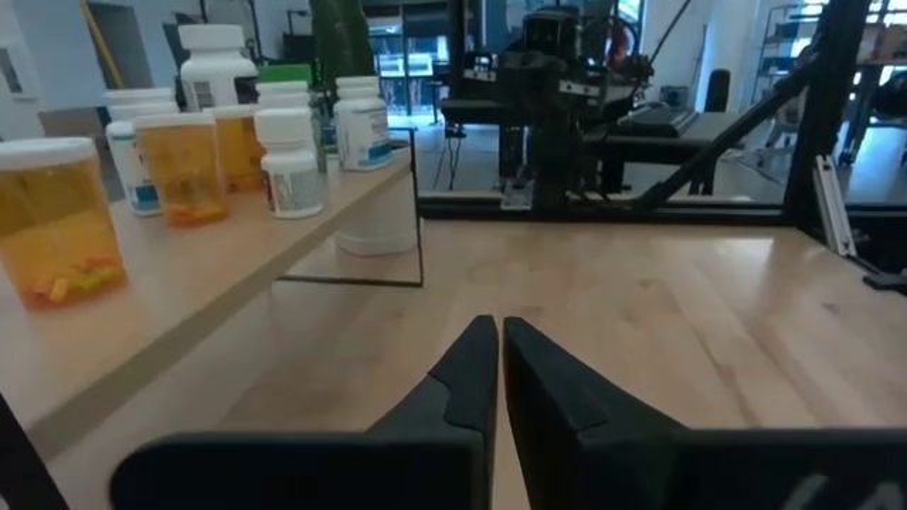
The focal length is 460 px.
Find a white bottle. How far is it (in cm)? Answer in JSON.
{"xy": [360, 108], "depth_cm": 41.2}
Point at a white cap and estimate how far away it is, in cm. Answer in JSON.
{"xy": [200, 36], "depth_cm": 38.5}
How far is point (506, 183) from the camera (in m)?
0.809
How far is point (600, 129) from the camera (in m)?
1.109
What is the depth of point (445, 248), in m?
0.642
